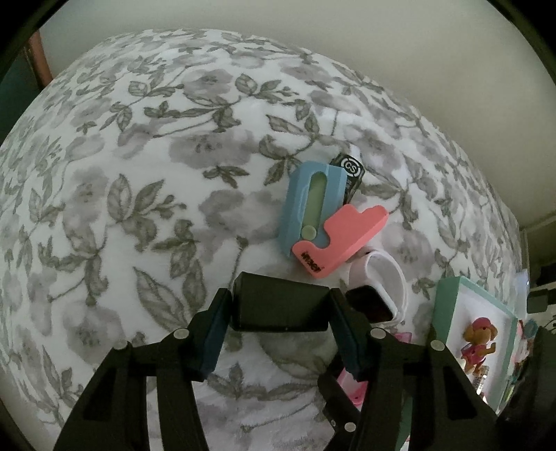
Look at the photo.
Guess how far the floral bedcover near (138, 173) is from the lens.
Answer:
about 15 centimeters
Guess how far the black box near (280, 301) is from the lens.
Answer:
about 10 centimeters
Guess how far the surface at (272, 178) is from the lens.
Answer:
about 17 centimeters
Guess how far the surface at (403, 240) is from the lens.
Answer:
about 18 centimeters
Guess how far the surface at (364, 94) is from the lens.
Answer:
about 24 centimeters
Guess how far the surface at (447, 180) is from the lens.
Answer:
about 23 centimeters
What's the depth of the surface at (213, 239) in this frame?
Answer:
about 15 centimeters
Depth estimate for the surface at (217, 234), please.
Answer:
about 15 centimeters
